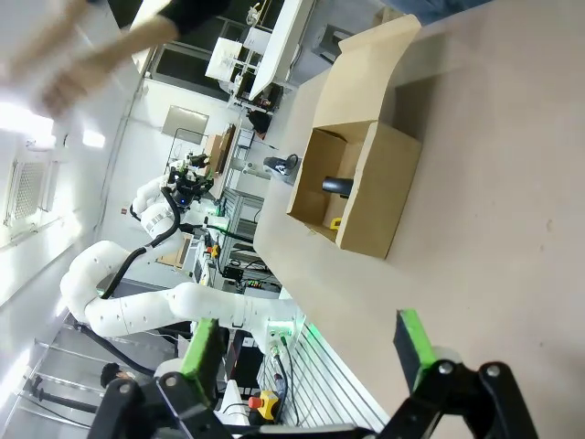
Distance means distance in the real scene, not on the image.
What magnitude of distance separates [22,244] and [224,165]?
2094mm

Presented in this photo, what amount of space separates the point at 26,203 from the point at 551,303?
3399 mm

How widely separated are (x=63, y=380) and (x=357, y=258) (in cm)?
358.5

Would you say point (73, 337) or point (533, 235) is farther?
point (73, 337)

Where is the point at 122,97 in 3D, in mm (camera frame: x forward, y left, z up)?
(4695, 2826, 2153)

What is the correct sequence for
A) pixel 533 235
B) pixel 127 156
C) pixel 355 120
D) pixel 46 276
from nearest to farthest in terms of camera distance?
1. pixel 533 235
2. pixel 355 120
3. pixel 46 276
4. pixel 127 156

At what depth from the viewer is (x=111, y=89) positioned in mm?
4010

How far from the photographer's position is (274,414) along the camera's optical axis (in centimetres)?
92.2

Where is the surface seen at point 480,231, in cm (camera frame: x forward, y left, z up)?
(32.5, -20.8, -0.5)

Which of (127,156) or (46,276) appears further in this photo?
(127,156)

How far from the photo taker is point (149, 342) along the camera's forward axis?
13.226ft

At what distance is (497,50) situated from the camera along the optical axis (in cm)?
32.8

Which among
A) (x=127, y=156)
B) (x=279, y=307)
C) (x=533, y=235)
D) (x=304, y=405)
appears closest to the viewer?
(x=533, y=235)

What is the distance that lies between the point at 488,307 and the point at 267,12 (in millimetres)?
6608

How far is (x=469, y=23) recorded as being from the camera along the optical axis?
38.0cm

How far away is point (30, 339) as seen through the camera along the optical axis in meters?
2.667

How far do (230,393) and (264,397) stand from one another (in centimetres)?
21.3

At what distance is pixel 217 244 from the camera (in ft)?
7.909

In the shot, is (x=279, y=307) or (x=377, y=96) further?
(x=279, y=307)

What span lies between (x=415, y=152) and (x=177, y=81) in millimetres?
6322

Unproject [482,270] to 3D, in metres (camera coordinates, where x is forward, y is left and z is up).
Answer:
(0.312, -0.203, -0.046)

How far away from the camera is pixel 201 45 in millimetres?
5662

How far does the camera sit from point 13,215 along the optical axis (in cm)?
206.6
